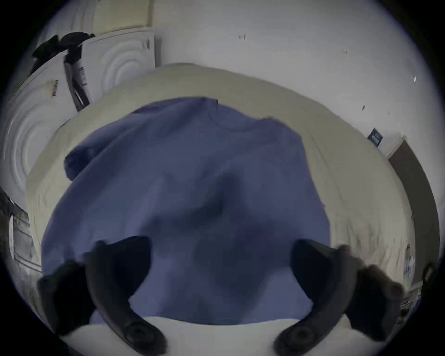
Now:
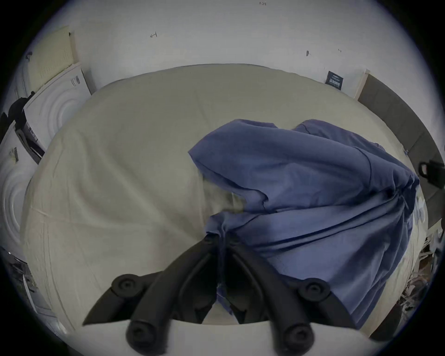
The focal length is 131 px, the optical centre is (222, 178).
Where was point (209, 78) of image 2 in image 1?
[304, 111]
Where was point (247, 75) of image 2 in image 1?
[327, 119]
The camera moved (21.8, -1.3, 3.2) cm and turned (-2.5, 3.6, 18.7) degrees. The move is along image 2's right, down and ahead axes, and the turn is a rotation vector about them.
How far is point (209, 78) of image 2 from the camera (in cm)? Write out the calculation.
Same point in image 1: (304, 111)
Lens distortion: too large to triangulate
Estimated depth: about 34.5 cm
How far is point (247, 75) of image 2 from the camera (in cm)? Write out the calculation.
Same point in image 1: (327, 119)
Lens distortion: too large to triangulate
Estimated depth: about 38.1 cm
